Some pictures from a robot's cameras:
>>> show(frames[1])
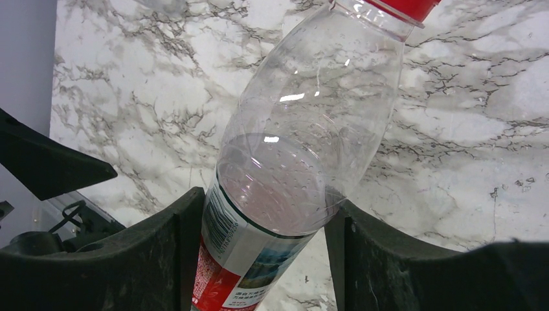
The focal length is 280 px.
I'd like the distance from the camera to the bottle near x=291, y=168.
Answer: ~4.4 inches
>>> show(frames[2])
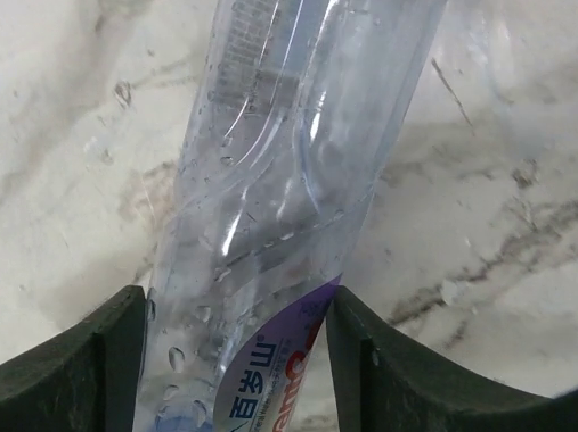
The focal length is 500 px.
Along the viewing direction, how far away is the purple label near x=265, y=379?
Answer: ~5.0 inches
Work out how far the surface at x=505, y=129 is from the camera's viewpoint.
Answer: ~6.1 inches
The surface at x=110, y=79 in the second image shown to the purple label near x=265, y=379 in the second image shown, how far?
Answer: ~4.8 inches
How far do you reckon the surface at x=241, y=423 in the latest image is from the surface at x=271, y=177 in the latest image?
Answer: ~2.6 inches
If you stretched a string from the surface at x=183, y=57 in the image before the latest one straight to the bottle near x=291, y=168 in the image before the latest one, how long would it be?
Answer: ~12.4 inches
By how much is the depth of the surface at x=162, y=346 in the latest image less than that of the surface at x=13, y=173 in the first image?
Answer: 3.3 inches
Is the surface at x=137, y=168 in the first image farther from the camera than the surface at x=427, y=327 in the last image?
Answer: yes
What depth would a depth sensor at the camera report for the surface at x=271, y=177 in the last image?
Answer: ~4.5 inches
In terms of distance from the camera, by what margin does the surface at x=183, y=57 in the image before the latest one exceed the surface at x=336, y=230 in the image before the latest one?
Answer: ~10.0 inches
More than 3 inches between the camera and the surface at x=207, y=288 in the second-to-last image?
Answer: yes
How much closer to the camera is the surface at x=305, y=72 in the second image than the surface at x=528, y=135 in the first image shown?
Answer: 3.8 inches
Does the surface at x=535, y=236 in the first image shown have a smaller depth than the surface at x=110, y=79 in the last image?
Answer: no
